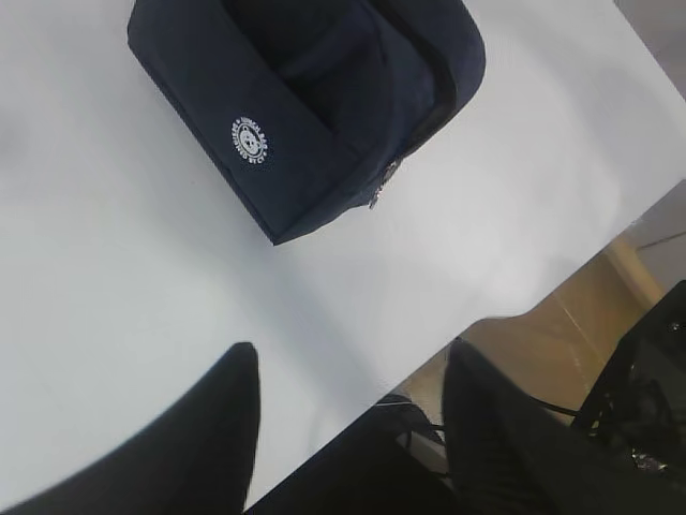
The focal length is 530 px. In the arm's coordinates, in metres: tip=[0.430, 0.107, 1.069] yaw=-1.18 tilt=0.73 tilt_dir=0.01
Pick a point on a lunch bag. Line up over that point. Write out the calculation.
Lunch bag: pixel (312, 129)
Where the gripper would land: (218, 398)
Error right in the picture ~ 0.040 m
Error up in the picture ~ 0.180 m
Picture right, in the arm's axes = (cos(yaw), sin(yaw)) = (cos(-1.18), sin(-1.18)) = (0.381, -0.925)
Picture up, in the arm's axes = (-sin(yaw), cos(yaw)) = (0.925, 0.381)
Move = error right * picture right + error up * picture up = 0.040 * (0.381, -0.925) + 0.180 * (0.925, 0.381) = (0.182, 0.032) m
New position = tip + move = (0.430, 0.107) + (0.182, 0.032) = (0.612, 0.139) m
Length of the move = sqrt(0.182**2 + 0.032**2) = 0.185 m
Already lined up (within 0.02 m)? 0.185 >= 0.02, so no
